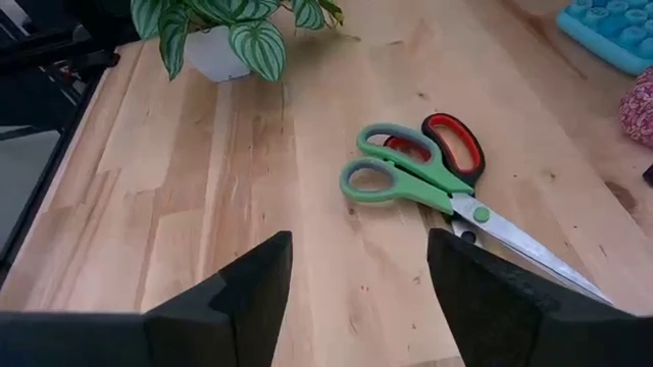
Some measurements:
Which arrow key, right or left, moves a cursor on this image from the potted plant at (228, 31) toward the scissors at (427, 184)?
right
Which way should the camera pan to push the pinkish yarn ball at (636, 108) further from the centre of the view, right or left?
left
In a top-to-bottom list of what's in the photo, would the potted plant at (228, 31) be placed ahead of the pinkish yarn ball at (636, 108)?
yes
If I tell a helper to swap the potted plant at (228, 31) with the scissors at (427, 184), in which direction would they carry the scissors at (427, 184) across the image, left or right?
left
